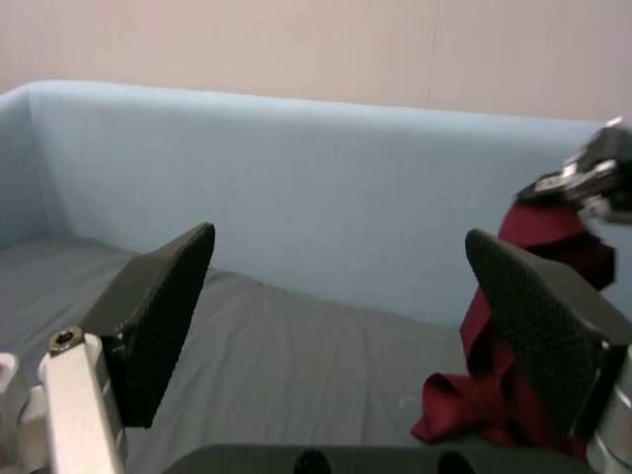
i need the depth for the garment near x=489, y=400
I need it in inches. ~17.9 inches
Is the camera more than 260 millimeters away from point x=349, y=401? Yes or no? Yes
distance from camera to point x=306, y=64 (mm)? ~857 millimeters
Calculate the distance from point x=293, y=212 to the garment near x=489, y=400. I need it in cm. ~51.6 centimeters
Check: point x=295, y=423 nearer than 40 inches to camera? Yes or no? Yes
